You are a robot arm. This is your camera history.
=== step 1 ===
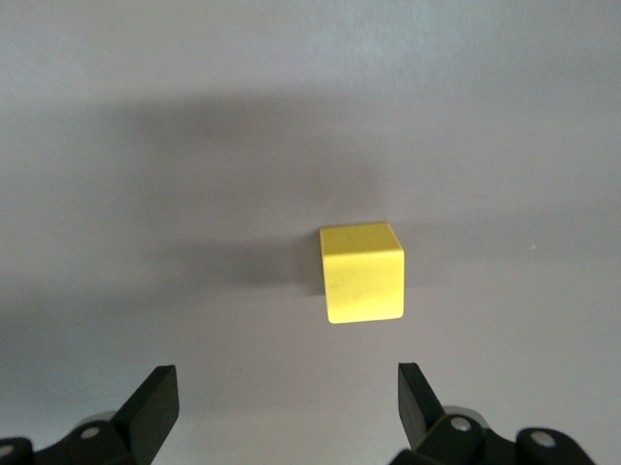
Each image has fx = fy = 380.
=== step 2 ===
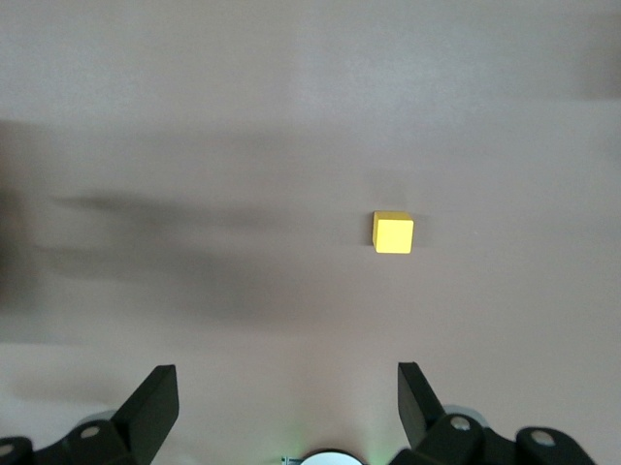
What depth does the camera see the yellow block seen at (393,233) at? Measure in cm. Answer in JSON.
{"answer_cm": 53.1}
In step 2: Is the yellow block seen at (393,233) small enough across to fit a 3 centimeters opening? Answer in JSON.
{"answer": false}
